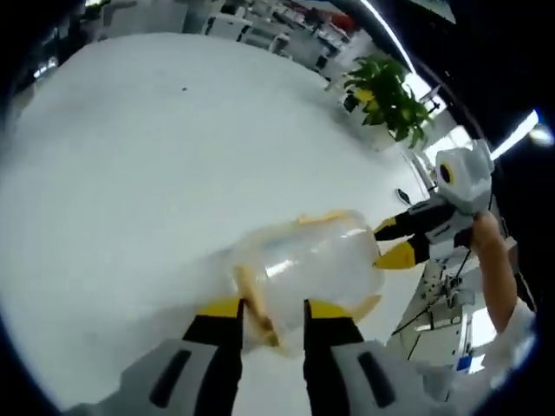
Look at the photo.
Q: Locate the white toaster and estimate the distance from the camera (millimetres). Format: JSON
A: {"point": null, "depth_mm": null}
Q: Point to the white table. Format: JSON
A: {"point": [129, 157]}
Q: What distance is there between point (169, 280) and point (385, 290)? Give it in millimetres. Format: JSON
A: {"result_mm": 375}
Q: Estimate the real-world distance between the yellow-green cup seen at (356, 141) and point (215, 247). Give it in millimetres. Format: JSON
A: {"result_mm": null}
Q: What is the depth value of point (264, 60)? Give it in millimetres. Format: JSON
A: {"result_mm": 541}
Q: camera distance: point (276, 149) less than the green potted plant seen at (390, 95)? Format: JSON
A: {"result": true}
